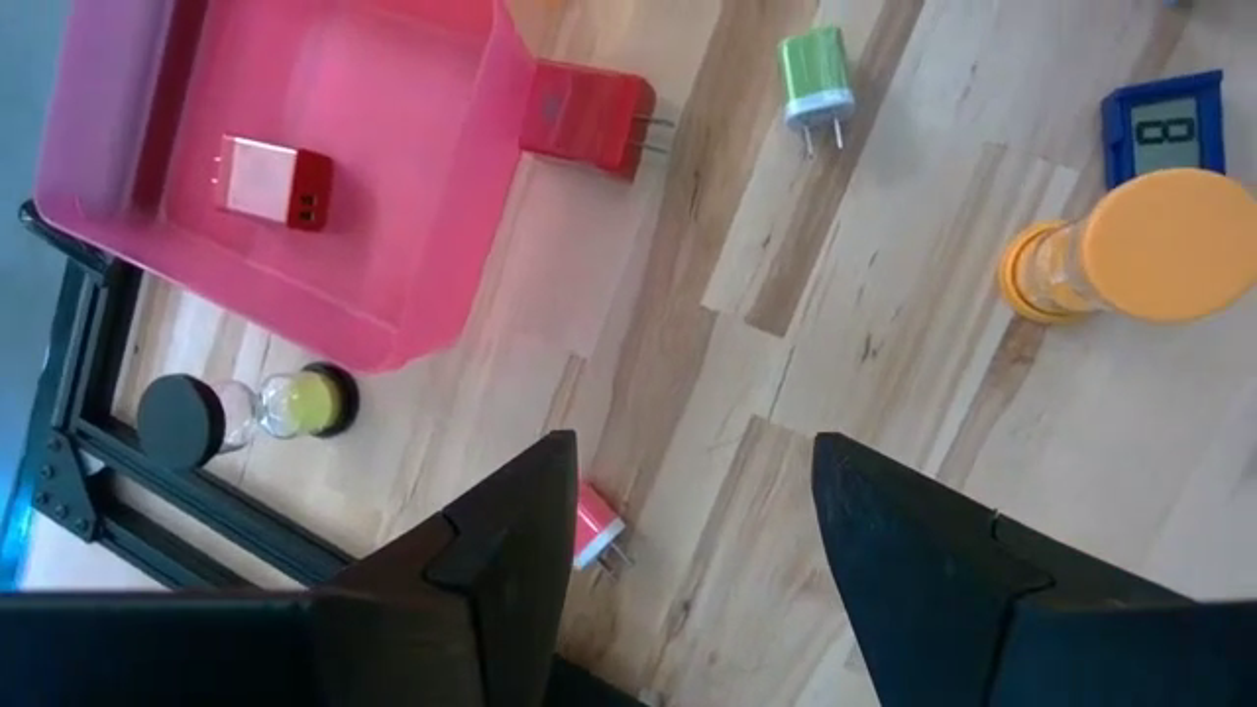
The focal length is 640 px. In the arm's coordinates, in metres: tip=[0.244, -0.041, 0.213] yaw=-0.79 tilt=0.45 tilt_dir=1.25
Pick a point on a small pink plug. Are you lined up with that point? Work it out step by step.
Small pink plug: pixel (596, 531)
Going straight down, the gripper lands at: (745, 417)
Error right in the image: about -0.073 m
Error up in the image: about -0.055 m
Image right, in the arm's axes = (cos(yaw), sin(yaw)) = (cos(-0.79), sin(-0.79)) = (0.704, -0.710)
Image up, in the arm's axes = (-sin(yaw), cos(yaw)) = (0.710, 0.704)
Move = error right * image right + error up * image up = -0.073 * (0.704, -0.710) + (-0.055) * (0.710, 0.704) = (-0.090, 0.013) m
New position = tip + move = (0.244, -0.041) + (-0.090, 0.013) = (0.154, -0.028) m
Distance to move = sqrt((-0.090)^2 + 0.013^2) = 0.091 m
Lined up (within 0.02 m)? 0.091 >= 0.02, so no
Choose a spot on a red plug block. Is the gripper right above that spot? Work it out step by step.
Red plug block: pixel (586, 118)
Going straight down, the gripper lands at: (745, 417)
Error right in the image: about -0.072 m
Error up in the image: about 0.143 m
Image right, in the arm's axes = (cos(yaw), sin(yaw)) = (cos(-0.79), sin(-0.79)) = (0.704, -0.710)
Image up, in the arm's axes = (-sin(yaw), cos(yaw)) = (0.710, 0.704)
Move = error right * image right + error up * image up = -0.072 * (0.704, -0.710) + 0.143 * (0.710, 0.704) = (0.051, 0.152) m
New position = tip + move = (0.244, -0.041) + (0.051, 0.152) = (0.295, 0.111) m
Distance to move = sqrt(0.051^2 + 0.152^2) = 0.160 m
Lined up (within 0.02 m)? 0.160 >= 0.02, so no
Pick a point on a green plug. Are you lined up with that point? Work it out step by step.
Green plug: pixel (816, 73)
Going straight down, the gripper lands at: (745, 417)
Error right in the image: about 0.033 m
Error up in the image: about 0.149 m
Image right, in the arm's axes = (cos(yaw), sin(yaw)) = (cos(-0.79), sin(-0.79)) = (0.704, -0.710)
Image up, in the arm's axes = (-sin(yaw), cos(yaw)) = (0.710, 0.704)
Move = error right * image right + error up * image up = 0.033 * (0.704, -0.710) + 0.149 * (0.710, 0.704) = (0.129, 0.081) m
New position = tip + move = (0.244, -0.041) + (0.129, 0.081) = (0.373, 0.040) m
Distance to move = sqrt(0.129^2 + 0.081^2) = 0.152 m
Lined up (within 0.02 m)? 0.152 >= 0.02, so no
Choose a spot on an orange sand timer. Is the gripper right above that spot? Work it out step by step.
Orange sand timer: pixel (1130, 248)
Going straight down, the gripper lands at: (745, 417)
Error right in the image: about 0.116 m
Error up in the image: about 0.055 m
Image right, in the arm's axes = (cos(yaw), sin(yaw)) = (cos(-0.79), sin(-0.79)) = (0.704, -0.710)
Image up, in the arm's axes = (-sin(yaw), cos(yaw)) = (0.710, 0.704)
Move = error right * image right + error up * image up = 0.116 * (0.704, -0.710) + 0.055 * (0.710, 0.704) = (0.121, -0.044) m
New position = tip + move = (0.244, -0.041) + (0.121, -0.044) = (0.365, -0.085) m
Distance to move = sqrt(0.121^2 + (-0.044)^2) = 0.129 m
Lined up (within 0.02 m)? 0.129 >= 0.02, so no
